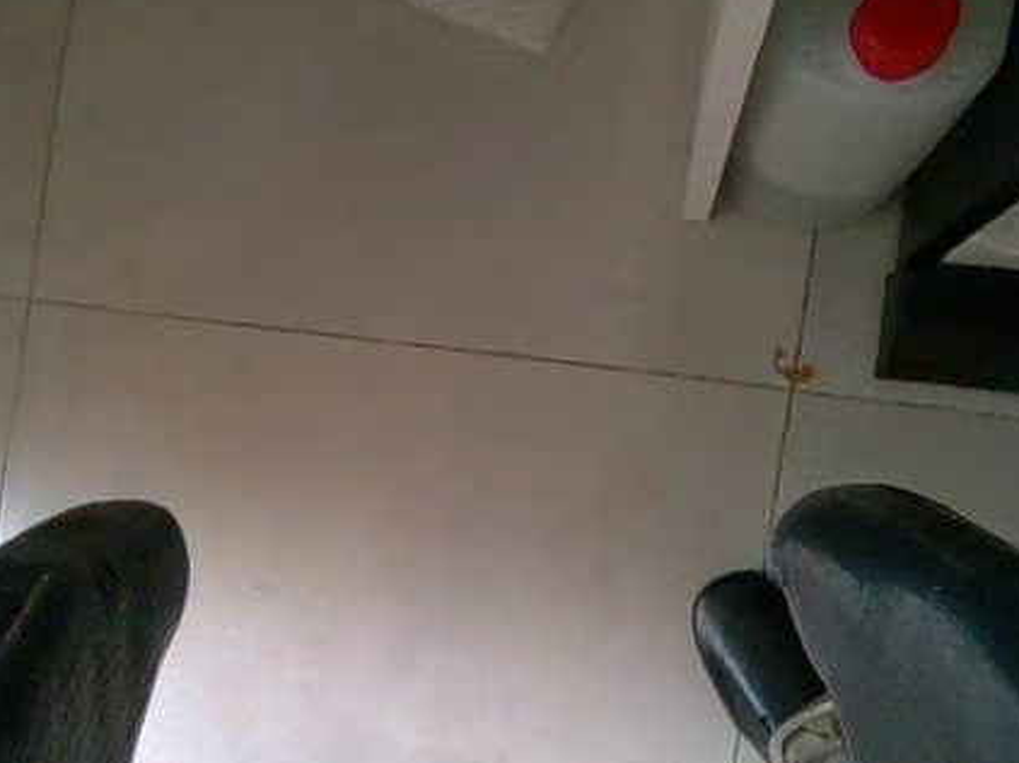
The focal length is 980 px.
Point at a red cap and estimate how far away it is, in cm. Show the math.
Location: (899, 25)
Opposite edges: (861, 3), (952, 43)
Span in the image = √((952 − 861)² + (43 − 3)²) = 99 px
Actual span ≈ 4.1 cm
Depth = focal length × actual span / span in the image = 980 × 4.1 / 99 = 40.6 cm
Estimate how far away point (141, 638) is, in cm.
8.7
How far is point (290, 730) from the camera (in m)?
0.658
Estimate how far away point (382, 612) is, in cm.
64.9
